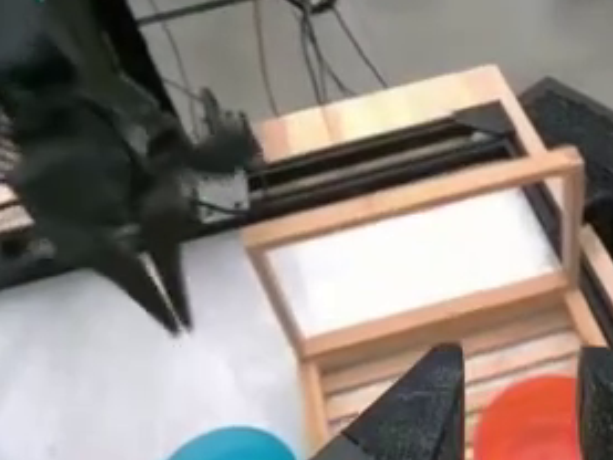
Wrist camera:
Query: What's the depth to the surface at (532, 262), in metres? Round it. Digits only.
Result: 0.68
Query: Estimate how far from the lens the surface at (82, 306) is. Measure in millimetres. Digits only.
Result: 791
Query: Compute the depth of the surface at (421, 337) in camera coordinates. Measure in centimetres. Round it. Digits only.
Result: 63
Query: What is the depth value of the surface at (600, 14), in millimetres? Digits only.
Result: 2648
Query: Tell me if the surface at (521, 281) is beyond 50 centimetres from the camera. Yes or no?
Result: Yes
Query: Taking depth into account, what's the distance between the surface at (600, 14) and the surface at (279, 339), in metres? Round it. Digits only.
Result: 2.46
